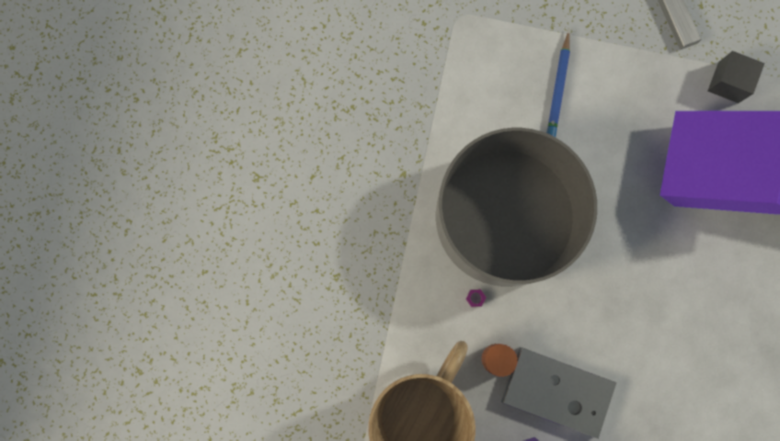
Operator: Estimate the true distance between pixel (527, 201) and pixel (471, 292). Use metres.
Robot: 0.10
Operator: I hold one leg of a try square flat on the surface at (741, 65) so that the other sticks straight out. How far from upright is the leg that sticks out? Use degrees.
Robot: 0
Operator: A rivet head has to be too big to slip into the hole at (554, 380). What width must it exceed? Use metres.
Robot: 0.01
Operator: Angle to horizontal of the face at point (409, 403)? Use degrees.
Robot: 0
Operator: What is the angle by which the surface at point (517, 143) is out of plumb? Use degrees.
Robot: 1
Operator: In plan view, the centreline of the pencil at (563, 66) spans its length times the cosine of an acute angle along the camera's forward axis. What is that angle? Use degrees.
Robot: 11
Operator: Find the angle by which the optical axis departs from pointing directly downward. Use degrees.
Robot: 8
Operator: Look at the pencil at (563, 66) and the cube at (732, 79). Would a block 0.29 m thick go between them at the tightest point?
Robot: no
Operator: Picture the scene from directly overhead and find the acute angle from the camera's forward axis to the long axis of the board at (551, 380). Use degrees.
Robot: 70
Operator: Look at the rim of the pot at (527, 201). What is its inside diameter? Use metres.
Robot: 0.13
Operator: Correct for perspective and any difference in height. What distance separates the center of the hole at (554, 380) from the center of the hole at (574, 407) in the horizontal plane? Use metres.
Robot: 0.03
